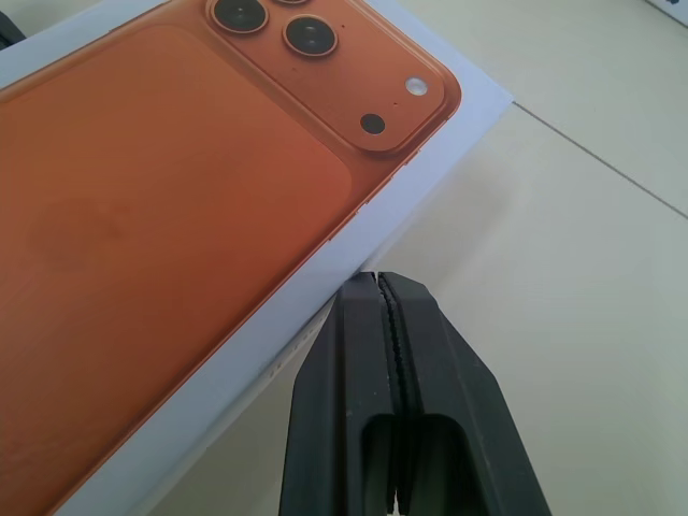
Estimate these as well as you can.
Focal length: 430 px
Point column 178, row 311 lies at roughly 8.5 cm from the camera.
The distance between the lens and point column 223, row 106 is 10.6 cm.
The distance from the camera to point column 431, row 354 is 6.6 cm.
Point column 316, row 180 sits 10.2 cm from the camera.
In camera coordinates, point column 36, row 104 has a depth of 9.7 cm.
Point column 392, row 284 lies at roughly 9.0 cm from the camera.
